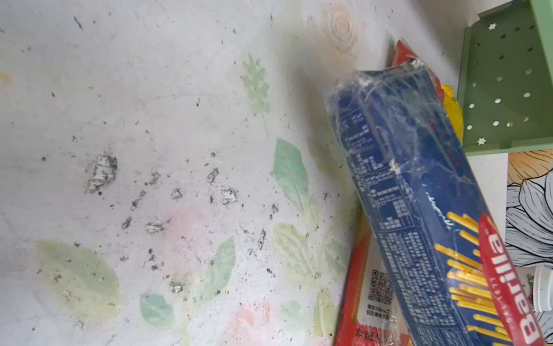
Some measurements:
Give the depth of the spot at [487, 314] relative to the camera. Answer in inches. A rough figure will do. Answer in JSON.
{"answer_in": 7}
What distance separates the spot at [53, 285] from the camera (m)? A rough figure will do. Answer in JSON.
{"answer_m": 0.13}
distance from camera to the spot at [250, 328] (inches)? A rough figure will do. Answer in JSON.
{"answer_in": 8}
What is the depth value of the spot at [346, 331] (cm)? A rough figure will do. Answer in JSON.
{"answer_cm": 25}
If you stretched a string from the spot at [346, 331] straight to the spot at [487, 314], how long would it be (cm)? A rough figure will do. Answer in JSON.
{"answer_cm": 11}
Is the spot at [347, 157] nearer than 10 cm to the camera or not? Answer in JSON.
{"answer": false}
